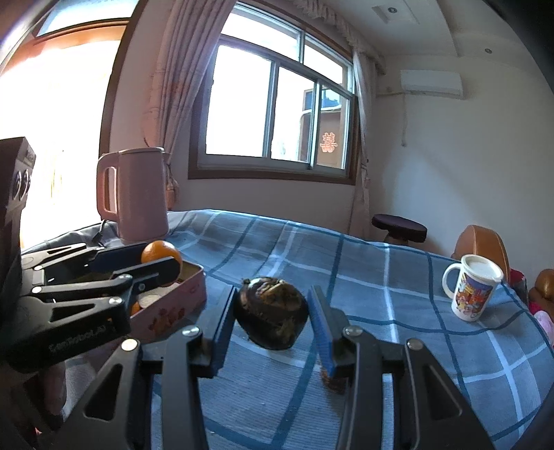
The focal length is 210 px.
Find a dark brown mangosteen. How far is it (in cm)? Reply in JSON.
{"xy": [271, 313], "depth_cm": 10.0}
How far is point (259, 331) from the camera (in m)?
0.098
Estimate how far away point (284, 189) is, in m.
1.665
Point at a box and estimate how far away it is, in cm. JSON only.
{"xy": [173, 301], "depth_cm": 22.3}
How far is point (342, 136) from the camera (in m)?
2.126
